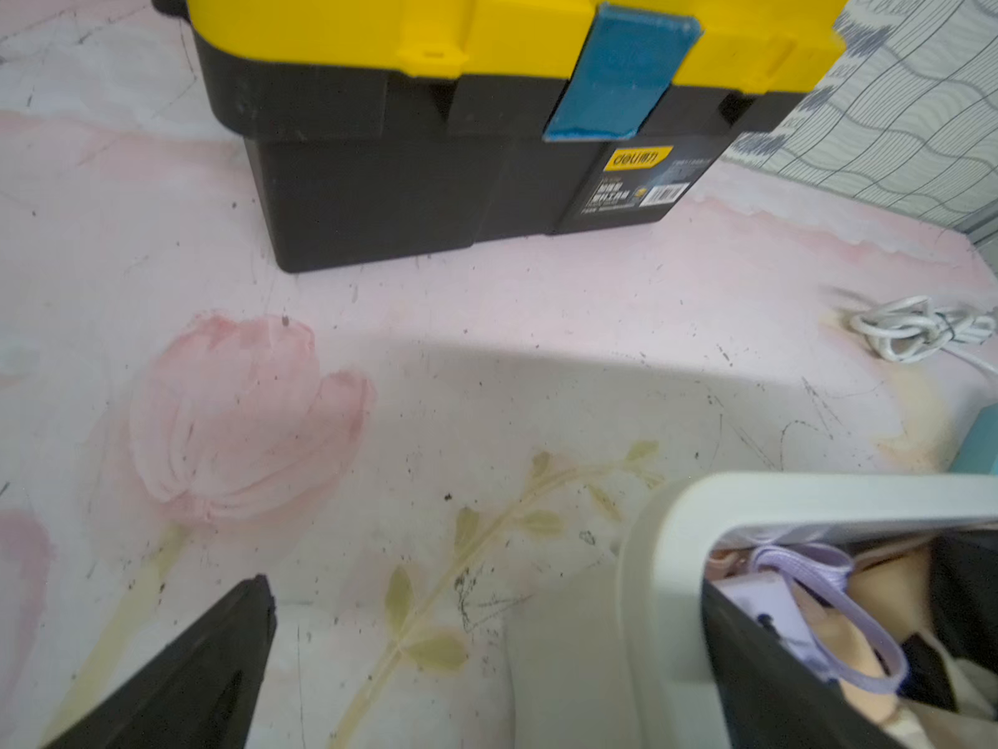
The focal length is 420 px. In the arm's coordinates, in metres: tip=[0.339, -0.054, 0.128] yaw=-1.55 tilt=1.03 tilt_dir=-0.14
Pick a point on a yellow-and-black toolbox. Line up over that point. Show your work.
Yellow-and-black toolbox: at (496, 129)
Where the gripper would land: (406, 620)
Error right in the image ≈ 0.015 m
Error up in the image ≈ 0.187 m
Image right, in the arm's axes = (cos(yaw), sin(yaw)) = (cos(-1.55), sin(-1.55)) = (0.021, -1.000)
Image up, in the arm's axes = (-sin(yaw), cos(yaw)) = (1.000, 0.021)
Move = error right × image right + error up × image up = 0.015 × (0.021, -1.000) + 0.187 × (1.000, 0.021) = (0.187, -0.011) m
New position = tip + move = (0.339, -0.054) + (0.187, -0.011) = (0.526, -0.065) m
Length of the move = √(0.187² + (-0.011)²) = 0.187 m
Lined up before moving (within 0.02 m)? 0.187 ≥ 0.02, so no
